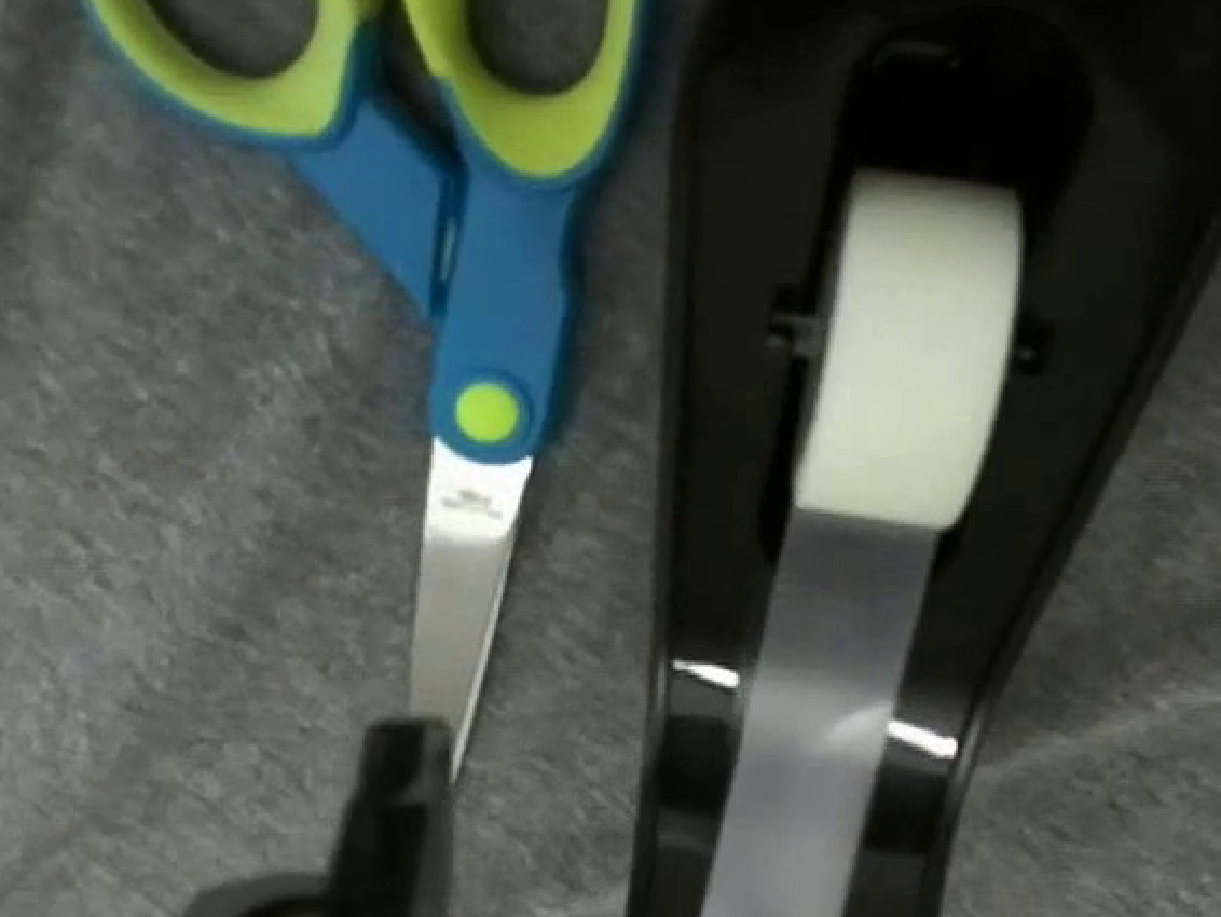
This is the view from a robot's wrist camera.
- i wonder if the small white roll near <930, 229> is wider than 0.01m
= Yes.
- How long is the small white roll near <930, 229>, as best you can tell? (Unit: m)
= 0.040
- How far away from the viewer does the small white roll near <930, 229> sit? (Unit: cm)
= 18.1
